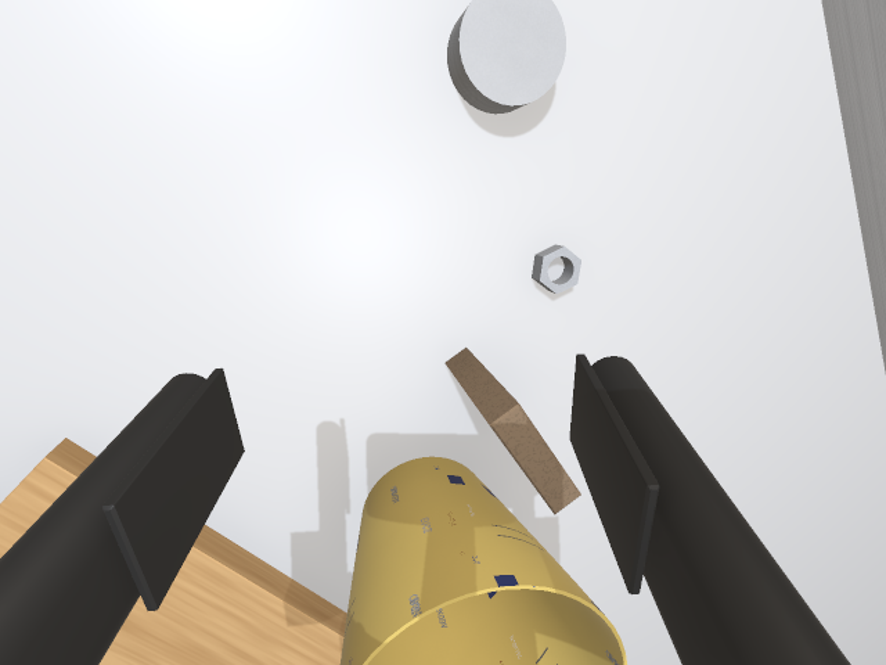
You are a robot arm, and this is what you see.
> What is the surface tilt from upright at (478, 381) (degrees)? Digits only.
0
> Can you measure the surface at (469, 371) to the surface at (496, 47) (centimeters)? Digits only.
12.8
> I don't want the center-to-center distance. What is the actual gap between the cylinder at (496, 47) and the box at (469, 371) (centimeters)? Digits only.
10.5
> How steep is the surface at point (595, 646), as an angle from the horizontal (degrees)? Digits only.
82
